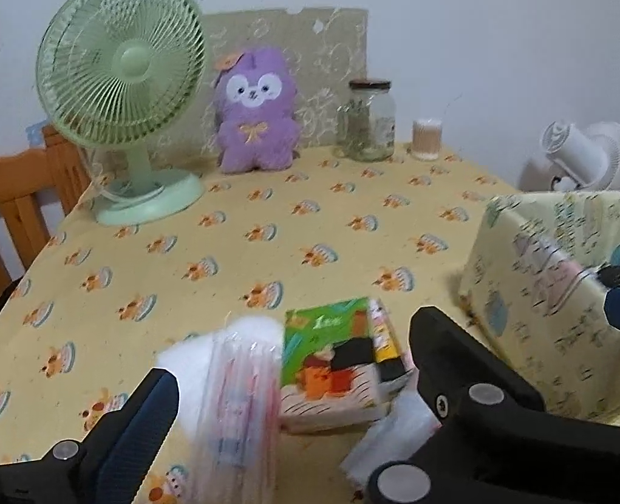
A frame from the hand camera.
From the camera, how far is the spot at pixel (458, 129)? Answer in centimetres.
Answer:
75.2 centimetres.
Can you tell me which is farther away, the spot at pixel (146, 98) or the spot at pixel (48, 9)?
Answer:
The spot at pixel (48, 9).
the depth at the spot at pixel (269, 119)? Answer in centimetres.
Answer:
56.8 centimetres.
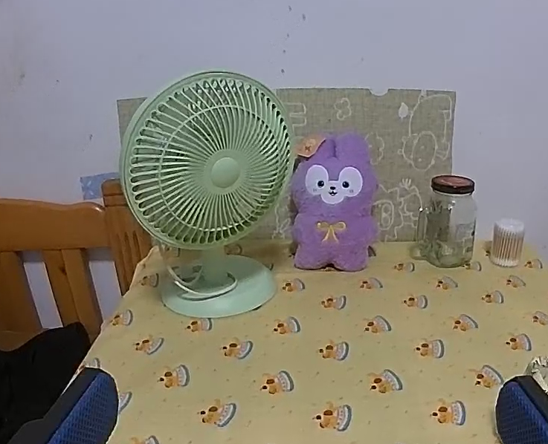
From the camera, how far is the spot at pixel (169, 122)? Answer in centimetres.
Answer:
47.9 centimetres.
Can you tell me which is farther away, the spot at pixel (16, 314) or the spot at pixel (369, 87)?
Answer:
The spot at pixel (16, 314).
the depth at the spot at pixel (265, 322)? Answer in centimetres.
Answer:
59.6 centimetres.
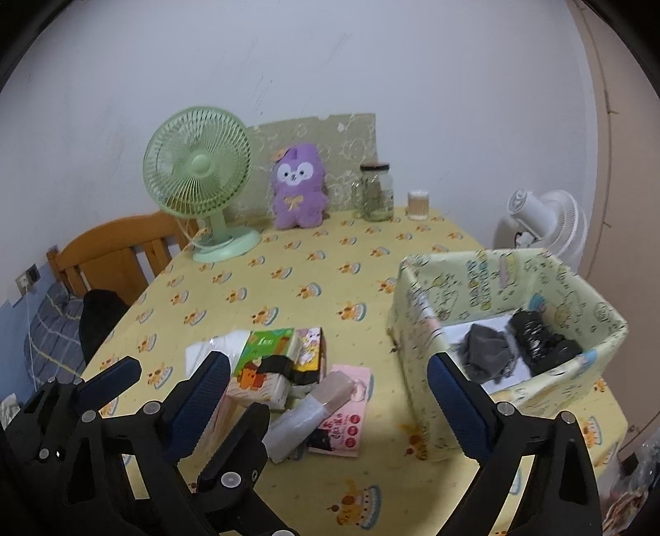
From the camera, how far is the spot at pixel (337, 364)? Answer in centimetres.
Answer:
25.3 centimetres.
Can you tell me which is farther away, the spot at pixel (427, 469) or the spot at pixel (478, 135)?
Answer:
The spot at pixel (478, 135).
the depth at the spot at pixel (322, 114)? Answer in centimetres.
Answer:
56.0 centimetres.
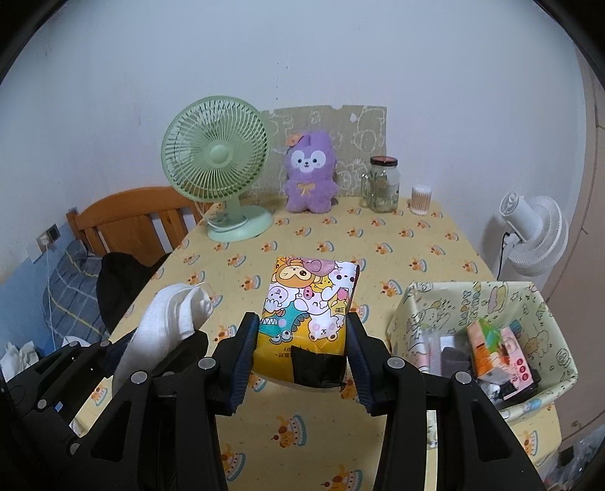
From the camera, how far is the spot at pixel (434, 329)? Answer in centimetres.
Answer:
23.5 centimetres.
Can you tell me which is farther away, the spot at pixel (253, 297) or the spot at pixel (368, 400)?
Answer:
The spot at pixel (253, 297).
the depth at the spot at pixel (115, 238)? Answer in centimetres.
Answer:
82.5 centimetres.
